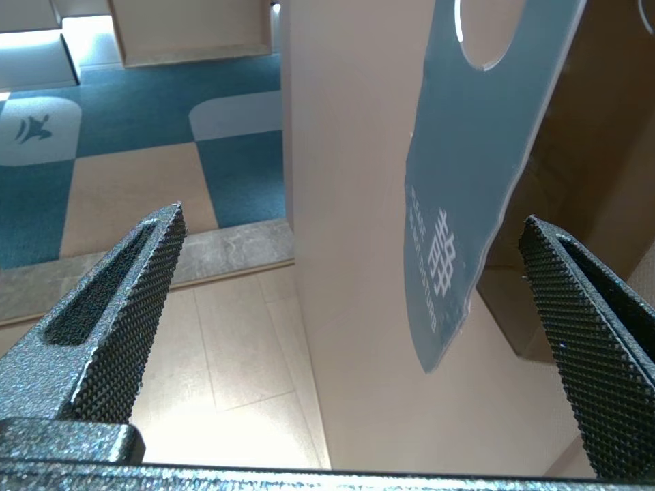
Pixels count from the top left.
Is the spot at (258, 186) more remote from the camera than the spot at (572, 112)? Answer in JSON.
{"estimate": true}
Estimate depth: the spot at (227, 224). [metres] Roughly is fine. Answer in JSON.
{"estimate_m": 1.61}
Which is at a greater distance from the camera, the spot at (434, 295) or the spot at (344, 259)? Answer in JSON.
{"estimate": "spot at (344, 259)"}
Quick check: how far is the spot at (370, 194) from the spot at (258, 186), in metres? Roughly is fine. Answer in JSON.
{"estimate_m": 1.41}
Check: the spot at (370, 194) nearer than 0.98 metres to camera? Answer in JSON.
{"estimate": true}
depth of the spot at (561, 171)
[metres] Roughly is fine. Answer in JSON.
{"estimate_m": 0.16}
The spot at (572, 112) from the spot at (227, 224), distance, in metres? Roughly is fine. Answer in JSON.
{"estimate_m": 1.52}
